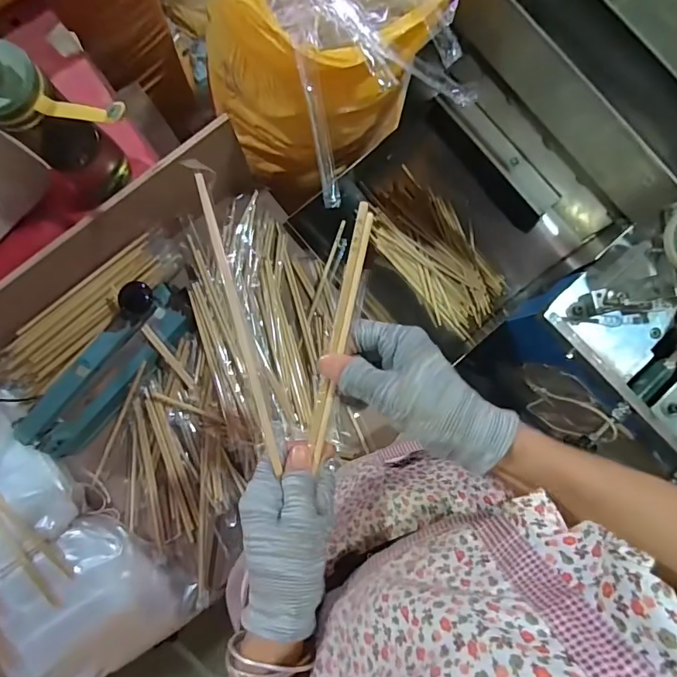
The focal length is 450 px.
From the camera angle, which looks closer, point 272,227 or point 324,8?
point 324,8

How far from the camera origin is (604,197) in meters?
0.58

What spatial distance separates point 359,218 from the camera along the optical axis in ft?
1.04

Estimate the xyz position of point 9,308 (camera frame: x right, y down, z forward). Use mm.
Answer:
(-456, -41, 625)

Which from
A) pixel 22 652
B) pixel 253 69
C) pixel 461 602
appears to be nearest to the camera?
pixel 461 602

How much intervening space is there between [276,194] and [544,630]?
777 millimetres

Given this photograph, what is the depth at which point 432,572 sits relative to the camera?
0.881 feet

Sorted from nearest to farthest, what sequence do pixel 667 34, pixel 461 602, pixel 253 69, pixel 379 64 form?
pixel 461 602
pixel 379 64
pixel 253 69
pixel 667 34

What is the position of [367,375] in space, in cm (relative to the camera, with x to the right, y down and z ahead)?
(2.0, 2.5, 30.3)

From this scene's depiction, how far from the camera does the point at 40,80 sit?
1.426 ft

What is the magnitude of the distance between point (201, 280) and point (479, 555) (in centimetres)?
56.6

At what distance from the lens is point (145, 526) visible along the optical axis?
71.1 cm

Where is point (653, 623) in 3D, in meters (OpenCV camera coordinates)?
(0.119, 0.107, 0.169)

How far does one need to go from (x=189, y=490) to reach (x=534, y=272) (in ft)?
2.25

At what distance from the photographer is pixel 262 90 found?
60.2cm

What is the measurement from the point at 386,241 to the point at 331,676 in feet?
2.26

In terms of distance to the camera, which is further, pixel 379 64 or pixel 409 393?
pixel 379 64

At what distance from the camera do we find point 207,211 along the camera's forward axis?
10.89 inches

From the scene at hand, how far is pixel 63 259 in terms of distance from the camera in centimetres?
61.8

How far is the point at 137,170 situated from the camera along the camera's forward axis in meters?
0.64

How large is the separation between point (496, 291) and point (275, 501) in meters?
0.66

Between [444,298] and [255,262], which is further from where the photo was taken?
[444,298]

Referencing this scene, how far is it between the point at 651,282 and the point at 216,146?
60.0cm
